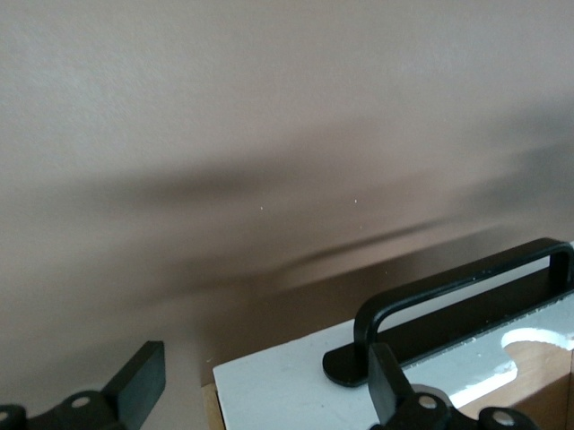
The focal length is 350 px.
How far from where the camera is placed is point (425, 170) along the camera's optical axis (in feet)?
1.20

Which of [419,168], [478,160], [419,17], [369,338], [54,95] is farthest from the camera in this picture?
[478,160]

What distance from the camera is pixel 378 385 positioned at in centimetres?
13.0

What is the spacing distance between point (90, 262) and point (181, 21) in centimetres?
19.3

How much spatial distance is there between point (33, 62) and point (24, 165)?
0.222ft

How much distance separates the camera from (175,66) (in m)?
0.25

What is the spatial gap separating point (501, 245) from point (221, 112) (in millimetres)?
387

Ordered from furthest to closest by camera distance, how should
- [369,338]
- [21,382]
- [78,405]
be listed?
1. [21,382]
2. [369,338]
3. [78,405]

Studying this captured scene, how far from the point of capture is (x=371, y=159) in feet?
1.11

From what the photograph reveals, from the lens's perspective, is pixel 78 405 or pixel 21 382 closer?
pixel 78 405

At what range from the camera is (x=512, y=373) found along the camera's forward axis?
20.1 cm

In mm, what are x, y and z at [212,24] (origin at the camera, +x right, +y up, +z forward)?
(-58, 145, 257)

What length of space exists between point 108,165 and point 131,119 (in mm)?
37

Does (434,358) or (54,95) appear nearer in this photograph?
(434,358)

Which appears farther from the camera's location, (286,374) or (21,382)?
(21,382)

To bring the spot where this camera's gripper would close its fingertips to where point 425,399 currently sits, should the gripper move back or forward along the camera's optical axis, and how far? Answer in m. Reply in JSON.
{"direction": "back", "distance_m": 0.061}

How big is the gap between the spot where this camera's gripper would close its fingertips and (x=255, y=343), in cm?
18.7

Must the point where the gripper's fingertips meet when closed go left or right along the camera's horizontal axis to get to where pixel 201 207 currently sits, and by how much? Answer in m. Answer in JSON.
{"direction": "left", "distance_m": 0.063}

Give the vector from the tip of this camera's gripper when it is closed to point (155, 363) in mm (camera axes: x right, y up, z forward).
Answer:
(-44, 3, -23)

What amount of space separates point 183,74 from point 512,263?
0.27m

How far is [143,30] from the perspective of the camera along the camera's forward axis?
0.24 metres

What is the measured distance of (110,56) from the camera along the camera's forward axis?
0.780 ft

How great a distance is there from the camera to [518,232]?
0.45m

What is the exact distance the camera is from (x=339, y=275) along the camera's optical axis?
359 millimetres

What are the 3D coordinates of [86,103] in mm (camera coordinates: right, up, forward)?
(-141, 80, 240)

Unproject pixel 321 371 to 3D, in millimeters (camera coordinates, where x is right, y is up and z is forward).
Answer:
(19, -89, 202)

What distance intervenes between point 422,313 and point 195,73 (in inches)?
9.29
